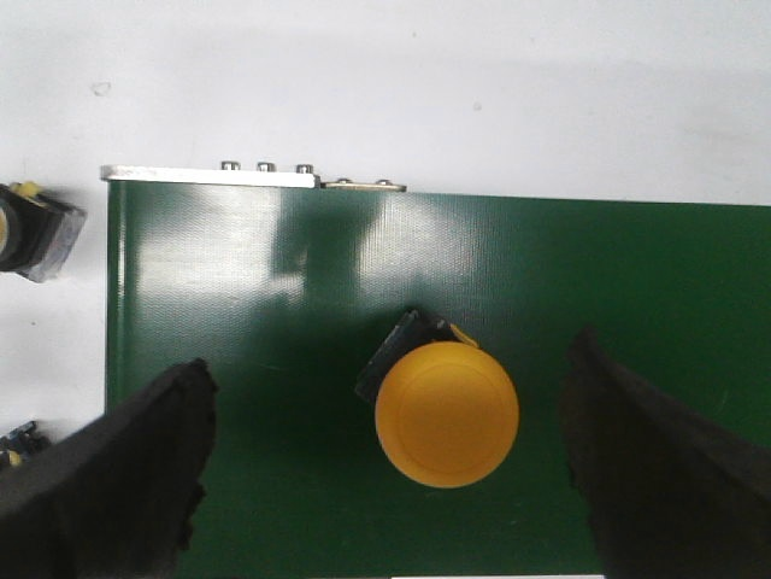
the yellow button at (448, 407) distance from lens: 6 inches.
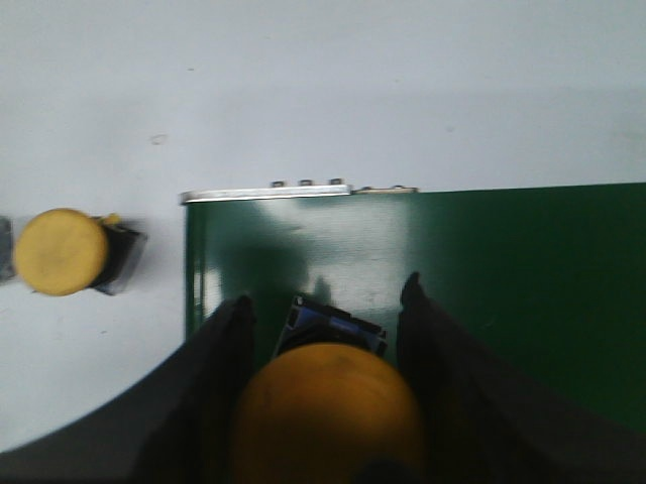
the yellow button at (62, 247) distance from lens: 9 inches.
